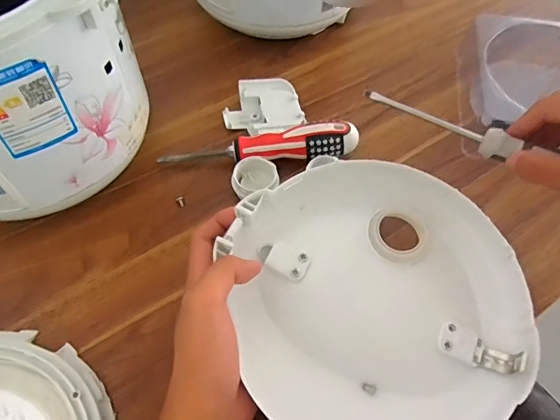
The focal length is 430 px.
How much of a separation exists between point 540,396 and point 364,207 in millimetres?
325

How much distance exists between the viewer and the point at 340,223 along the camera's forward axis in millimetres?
335

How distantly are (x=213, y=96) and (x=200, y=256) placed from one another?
22.4cm

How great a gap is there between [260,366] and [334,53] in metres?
0.367

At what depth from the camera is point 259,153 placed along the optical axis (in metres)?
0.394

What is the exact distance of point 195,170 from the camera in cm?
40.9

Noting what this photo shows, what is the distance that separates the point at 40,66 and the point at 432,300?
0.301 metres

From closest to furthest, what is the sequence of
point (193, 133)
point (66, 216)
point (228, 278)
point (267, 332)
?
point (228, 278) < point (267, 332) < point (66, 216) < point (193, 133)

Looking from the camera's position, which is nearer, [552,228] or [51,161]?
[51,161]

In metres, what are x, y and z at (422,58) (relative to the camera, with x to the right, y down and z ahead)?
(0.166, -0.175, 0.497)

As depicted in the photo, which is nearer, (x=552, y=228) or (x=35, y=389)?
(x=35, y=389)

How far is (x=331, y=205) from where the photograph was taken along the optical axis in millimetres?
339

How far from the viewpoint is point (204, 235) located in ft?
1.029

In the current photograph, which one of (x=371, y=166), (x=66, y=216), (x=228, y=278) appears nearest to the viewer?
(x=228, y=278)

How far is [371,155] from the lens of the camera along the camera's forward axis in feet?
1.442

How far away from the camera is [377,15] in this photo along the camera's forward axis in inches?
21.09

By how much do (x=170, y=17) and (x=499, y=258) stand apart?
44.6 centimetres

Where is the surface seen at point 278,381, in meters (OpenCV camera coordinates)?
(-0.001, 0.116, 0.292)

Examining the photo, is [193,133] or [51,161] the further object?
[193,133]

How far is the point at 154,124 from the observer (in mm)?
446

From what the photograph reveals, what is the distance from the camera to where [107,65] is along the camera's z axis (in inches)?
12.14

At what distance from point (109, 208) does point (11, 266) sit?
0.288ft

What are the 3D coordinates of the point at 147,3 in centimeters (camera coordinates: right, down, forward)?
(-16.5, -25.7, 54.0)
